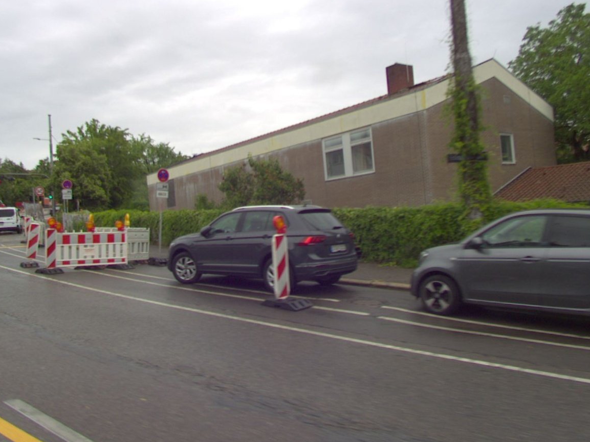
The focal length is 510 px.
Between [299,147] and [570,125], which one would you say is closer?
[299,147]

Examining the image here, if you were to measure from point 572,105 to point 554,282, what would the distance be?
78.9 feet

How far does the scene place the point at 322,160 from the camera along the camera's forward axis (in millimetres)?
26110

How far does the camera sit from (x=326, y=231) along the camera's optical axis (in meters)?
9.48

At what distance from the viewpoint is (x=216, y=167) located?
33.7 m

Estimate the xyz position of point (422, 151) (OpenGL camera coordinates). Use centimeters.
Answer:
(520, 280, -2168)

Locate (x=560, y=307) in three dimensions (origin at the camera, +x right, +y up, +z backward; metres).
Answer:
(3.34, -1.06, -6.89)

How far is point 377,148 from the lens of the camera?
2336 centimetres

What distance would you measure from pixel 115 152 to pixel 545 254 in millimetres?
62727

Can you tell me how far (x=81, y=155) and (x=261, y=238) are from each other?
4611 cm

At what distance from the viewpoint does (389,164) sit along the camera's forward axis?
2299cm

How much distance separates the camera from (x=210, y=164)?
3423 centimetres

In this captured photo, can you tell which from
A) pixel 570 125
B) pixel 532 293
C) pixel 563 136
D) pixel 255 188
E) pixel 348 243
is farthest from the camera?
pixel 570 125

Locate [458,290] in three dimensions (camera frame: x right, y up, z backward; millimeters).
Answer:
(2322, -968, -7657)

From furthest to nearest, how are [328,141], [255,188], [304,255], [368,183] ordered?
[328,141] > [368,183] > [255,188] > [304,255]

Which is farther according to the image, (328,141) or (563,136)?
(563,136)

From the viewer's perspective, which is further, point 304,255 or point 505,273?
point 304,255

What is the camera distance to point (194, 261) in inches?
429

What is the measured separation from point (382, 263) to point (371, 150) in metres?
11.8

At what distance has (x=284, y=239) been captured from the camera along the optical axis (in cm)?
842

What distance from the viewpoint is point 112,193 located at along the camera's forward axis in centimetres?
6318

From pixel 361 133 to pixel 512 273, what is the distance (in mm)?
17756

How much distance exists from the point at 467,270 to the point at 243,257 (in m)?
4.24
